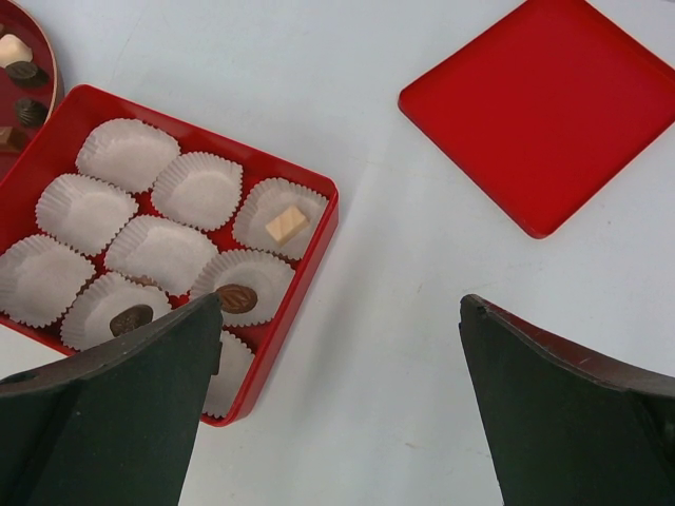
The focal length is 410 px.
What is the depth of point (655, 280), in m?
0.363
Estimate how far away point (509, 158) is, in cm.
39.8
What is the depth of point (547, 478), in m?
0.086
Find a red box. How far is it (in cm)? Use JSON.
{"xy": [88, 105], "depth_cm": 36.2}
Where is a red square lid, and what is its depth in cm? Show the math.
Location: (542, 108)
Edges: (485, 33), (614, 174)
Span in pixels = √((614 − 485)² + (174 − 33)²) = 191 px
Physical span ≈ 20.0 cm
Distance = focal length × physical span / span in pixels = 410 × 20.0 / 191 = 42.9 cm
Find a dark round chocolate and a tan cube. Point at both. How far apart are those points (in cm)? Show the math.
Dark round chocolate: pixel (139, 315), depth ≈ 33.9 cm
Tan cube: pixel (291, 221), depth ≈ 36.1 cm
Offset across the image ≈ 14.6 cm
Depth offset = 36.1 − 33.9 = 2.2 cm
Distance = √(offset across the image² + depth offset²) = √(14.6² + 2.2²) = 14.8 cm
